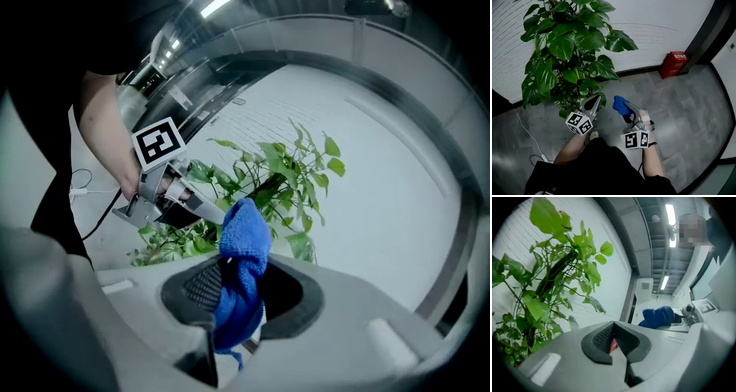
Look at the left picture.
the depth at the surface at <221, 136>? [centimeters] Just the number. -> 137.5
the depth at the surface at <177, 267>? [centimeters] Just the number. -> 6.5
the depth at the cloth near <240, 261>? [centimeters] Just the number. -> 7.9
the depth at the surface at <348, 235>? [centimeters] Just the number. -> 65.7
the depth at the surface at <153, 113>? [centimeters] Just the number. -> 211.6
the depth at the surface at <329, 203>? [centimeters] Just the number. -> 76.4
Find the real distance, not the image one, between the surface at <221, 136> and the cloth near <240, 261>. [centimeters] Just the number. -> 155.7
